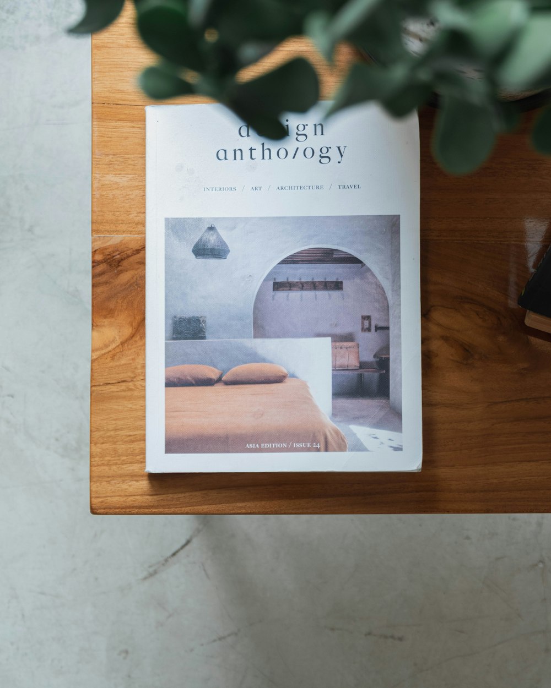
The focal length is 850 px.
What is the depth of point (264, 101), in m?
0.51
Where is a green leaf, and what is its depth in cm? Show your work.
Pixel: (275, 96)
Opposite edges: (238, 115), (317, 75)
Span in the image = √((317 − 238)² + (115 − 75)²) = 89 px
True span ≈ 5.3 cm
Depth = focal length × true span / span in the image = 850 × 5.3 / 89 = 50.6 cm
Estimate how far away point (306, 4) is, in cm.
50.3
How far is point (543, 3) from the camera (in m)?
0.52
